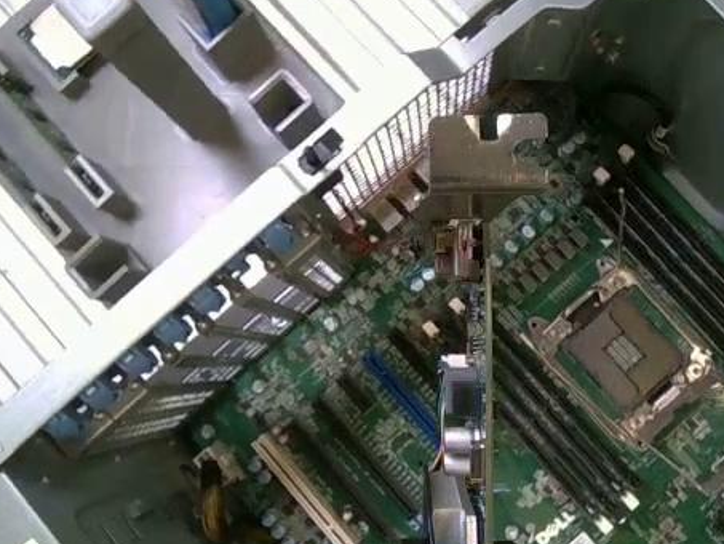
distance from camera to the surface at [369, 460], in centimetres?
36.3
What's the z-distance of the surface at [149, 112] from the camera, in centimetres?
44.0
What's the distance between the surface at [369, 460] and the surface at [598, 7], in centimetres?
26.0
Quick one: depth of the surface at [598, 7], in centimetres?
26.8
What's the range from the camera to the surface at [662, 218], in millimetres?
369
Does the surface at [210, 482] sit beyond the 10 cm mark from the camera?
yes
